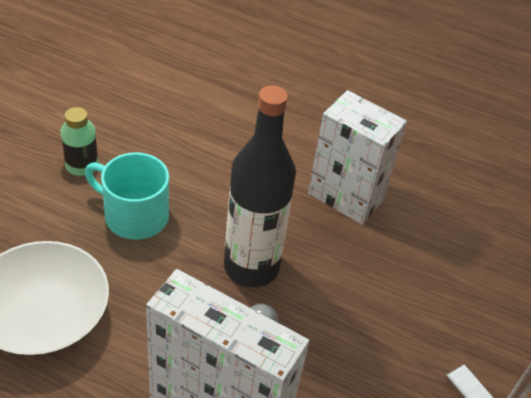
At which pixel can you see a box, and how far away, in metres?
[355, 156], 1.060 metres

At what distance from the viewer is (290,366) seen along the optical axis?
745 millimetres

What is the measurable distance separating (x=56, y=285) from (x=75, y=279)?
2.5 centimetres

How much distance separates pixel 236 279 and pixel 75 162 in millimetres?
294

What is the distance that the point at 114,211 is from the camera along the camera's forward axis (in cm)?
104.8

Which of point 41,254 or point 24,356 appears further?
point 41,254

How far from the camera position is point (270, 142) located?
0.879m

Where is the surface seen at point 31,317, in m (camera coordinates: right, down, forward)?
(-0.289, 0.147, 0.981)

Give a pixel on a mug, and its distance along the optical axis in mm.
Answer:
[133, 185], 1124 mm

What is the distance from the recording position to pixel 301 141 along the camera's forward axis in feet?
4.066

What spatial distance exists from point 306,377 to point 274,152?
282 millimetres

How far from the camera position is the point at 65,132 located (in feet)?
3.610

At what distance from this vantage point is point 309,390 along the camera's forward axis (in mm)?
953

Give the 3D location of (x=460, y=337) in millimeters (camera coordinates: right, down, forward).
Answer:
(252, 179, 1023)

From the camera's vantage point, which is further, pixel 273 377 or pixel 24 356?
pixel 24 356

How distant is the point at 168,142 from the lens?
1.212 m

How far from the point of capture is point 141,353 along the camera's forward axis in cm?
96.6

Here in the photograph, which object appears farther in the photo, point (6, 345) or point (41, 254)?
point (41, 254)

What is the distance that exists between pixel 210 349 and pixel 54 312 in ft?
1.004
